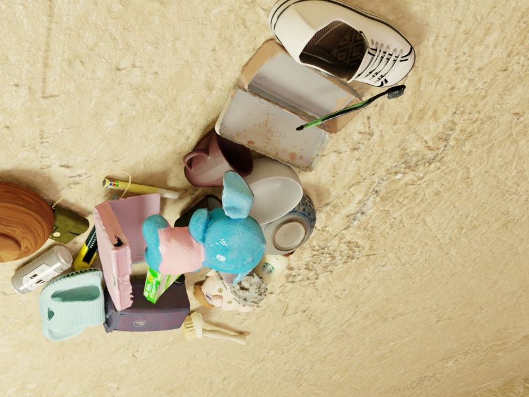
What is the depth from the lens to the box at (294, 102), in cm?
84.8
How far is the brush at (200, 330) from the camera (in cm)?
136.4
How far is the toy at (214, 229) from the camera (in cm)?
87.0
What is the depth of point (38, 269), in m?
0.951
